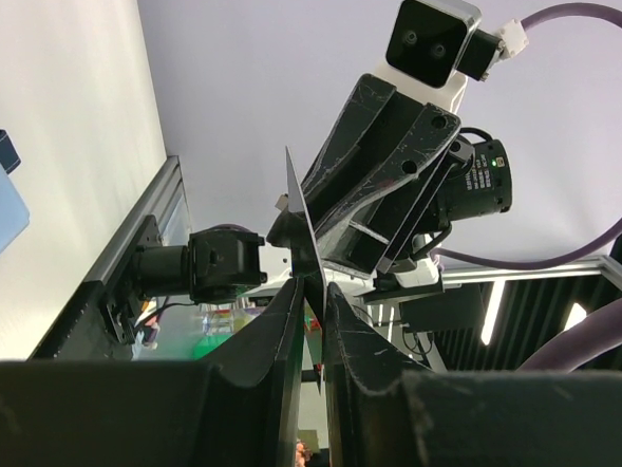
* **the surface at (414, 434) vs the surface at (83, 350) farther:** The surface at (83, 350)
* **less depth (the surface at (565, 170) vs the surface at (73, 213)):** The surface at (73, 213)
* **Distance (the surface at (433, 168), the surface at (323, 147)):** 0.062 m
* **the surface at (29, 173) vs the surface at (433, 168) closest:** The surface at (433, 168)
